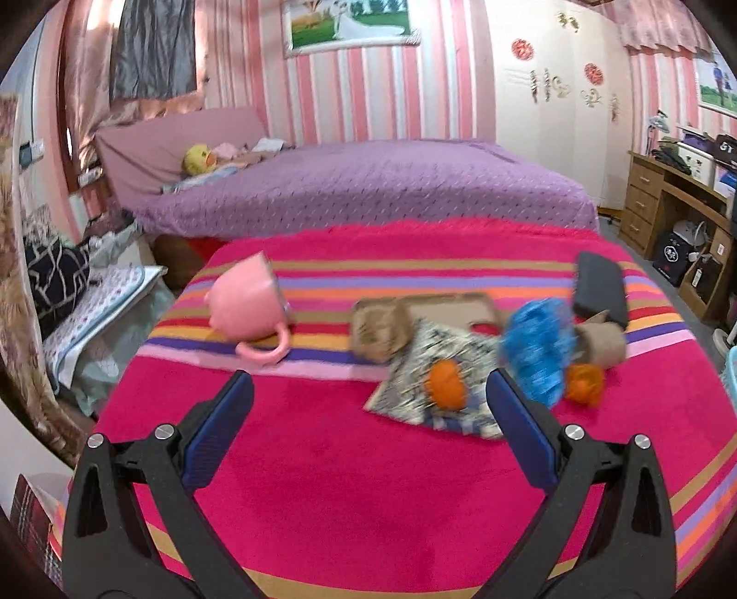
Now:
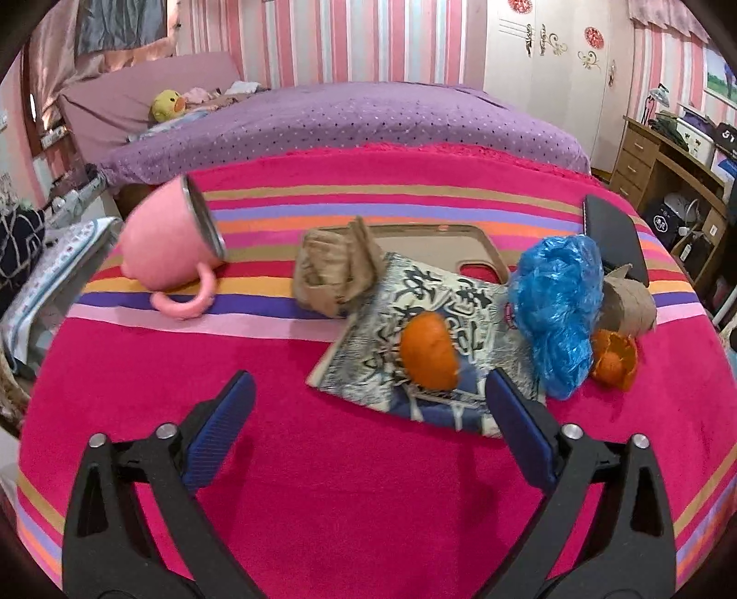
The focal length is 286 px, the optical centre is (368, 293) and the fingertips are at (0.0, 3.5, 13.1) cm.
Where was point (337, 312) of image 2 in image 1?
[386, 360]
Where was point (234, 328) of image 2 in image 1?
[307, 371]
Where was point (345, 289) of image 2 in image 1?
[391, 344]
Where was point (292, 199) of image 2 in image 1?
[340, 272]
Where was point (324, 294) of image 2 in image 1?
[379, 348]
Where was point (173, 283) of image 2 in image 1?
[252, 336]
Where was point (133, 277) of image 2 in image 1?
[216, 329]
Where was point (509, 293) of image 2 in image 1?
[503, 343]
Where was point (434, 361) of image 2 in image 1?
[448, 390]
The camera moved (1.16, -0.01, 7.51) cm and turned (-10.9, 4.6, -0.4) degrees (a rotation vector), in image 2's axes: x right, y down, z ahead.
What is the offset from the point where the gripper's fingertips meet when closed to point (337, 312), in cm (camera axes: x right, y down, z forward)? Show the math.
Match in image 1: (386, 360)
Lens distortion: small
Corrected for the turn = (386, 360) rotated by (10.9, -4.6, 0.4) degrees = (363, 304)
Parallax in x = 363 - 337 = 26 px
Pixels from centre = 363 - 368 = -5 px
Depth = (focal length · move right - pixels from centre · move ahead) / parallax = (286 · 1.16 - (-5) · 7.51) / 26 = (331.76 - (-37.55)) / 26 = 369.31 / 26 = 14.2 cm
Right of the camera = (x - centre x) · depth / focal length = (337 - 368) · 14.2 / 286 = -1.5 cm
Down from the camera = (y - centre y) · depth / focal length = (312 - 293) · 14.2 / 286 = 0.9 cm
From the fingertips = (right, down, depth) - fingertips = (-1.5, 0.9, 14.2) - (0.0, 3.5, 13.1) = (-1.5, -2.6, 1.1) cm
Between the fingers? no
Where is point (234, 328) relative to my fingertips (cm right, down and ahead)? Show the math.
Match in image 1: (307, 371)
Lens distortion: too large to triangulate
Depth ≈ 16.2 cm
Right of the camera ≈ -8.3 cm
Down from the camera ≈ 2.2 cm
From the fingertips = (right, down, depth) - fingertips = (-8.3, 2.2, 16.2) - (0.0, 3.5, 13.1) = (-8.3, -1.3, 3.1) cm
Between the fingers? no
